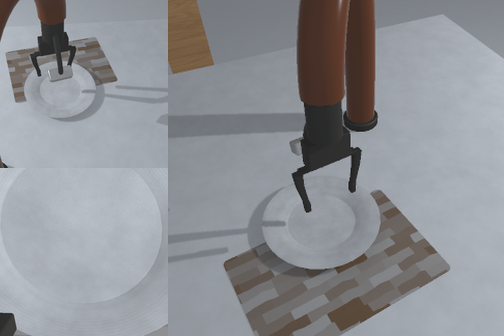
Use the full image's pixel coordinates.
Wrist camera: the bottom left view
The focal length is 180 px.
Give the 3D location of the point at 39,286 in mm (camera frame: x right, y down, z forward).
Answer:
(-45, 35, 182)

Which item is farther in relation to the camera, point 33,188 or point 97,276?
point 97,276

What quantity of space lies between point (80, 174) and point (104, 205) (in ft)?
0.095

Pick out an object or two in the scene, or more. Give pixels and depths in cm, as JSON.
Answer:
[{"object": "plate", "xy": [92, 238], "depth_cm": 15.5}]

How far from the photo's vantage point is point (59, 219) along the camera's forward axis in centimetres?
15.0

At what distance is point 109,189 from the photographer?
0.137 meters

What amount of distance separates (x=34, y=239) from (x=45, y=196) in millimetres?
39

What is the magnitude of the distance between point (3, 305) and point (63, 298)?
6.1 cm

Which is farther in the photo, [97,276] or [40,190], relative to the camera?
[97,276]

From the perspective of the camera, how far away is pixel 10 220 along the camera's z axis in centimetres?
15.5

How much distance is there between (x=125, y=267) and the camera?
0.164m

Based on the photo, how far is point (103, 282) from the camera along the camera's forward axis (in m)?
0.173

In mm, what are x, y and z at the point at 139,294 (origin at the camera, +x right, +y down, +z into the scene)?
(55, 42, 172)

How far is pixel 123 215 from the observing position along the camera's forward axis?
0.144 meters

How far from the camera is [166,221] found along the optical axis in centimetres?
14.2

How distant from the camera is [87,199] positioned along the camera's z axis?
142mm
